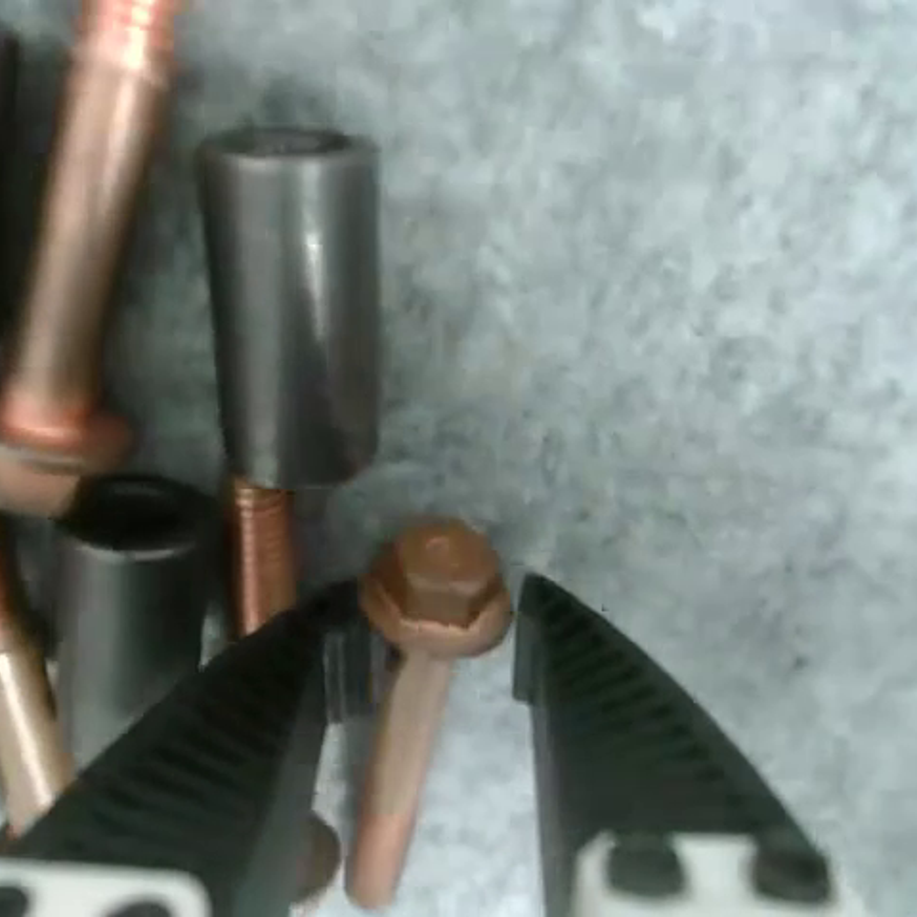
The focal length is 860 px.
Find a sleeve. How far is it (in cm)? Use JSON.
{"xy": [293, 304], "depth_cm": 8.5}
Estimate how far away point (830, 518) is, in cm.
12.8
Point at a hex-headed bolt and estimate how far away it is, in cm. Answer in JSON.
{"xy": [432, 591], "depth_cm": 10.5}
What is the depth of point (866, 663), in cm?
14.4
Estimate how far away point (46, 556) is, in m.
0.110
